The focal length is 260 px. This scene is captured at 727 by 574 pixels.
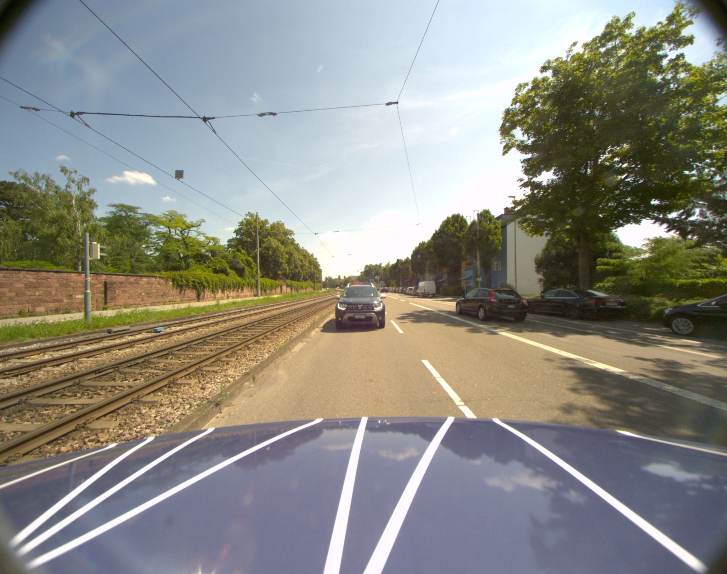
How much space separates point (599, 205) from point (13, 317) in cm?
2863

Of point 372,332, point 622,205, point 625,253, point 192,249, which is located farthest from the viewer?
point 192,249

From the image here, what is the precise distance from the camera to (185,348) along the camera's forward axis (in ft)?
22.0

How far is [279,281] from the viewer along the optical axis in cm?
4623

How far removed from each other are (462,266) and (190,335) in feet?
149

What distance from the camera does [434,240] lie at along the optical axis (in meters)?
43.9

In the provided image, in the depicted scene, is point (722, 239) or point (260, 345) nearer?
point (260, 345)

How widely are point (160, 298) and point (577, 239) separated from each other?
2811cm

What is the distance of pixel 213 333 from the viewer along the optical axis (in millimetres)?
9347

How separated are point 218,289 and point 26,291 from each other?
1417 cm

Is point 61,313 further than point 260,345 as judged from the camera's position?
Yes

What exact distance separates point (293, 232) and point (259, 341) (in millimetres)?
60493

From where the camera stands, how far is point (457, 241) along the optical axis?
131 ft

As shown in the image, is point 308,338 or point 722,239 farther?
point 722,239

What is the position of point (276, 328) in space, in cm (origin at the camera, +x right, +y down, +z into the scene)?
(-361, 160, 1044)

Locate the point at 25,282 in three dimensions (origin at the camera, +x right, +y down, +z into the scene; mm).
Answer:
(-14458, -312, 10890)

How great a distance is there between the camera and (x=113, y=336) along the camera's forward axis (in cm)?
856

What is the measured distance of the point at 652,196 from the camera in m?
12.8

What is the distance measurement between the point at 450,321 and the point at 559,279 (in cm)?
1563

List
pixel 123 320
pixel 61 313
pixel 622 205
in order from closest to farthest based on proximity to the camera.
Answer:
pixel 123 320 < pixel 61 313 < pixel 622 205

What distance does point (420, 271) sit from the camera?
208ft

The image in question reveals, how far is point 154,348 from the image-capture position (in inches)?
286

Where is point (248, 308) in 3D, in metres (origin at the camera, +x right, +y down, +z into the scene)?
(-8.50, 1.38, 18.65)
